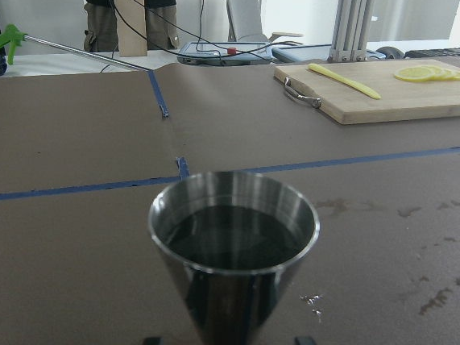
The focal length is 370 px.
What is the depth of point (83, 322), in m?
0.213
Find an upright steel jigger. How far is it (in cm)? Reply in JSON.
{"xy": [233, 256], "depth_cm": 13.7}
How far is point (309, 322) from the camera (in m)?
0.213
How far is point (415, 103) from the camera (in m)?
0.493
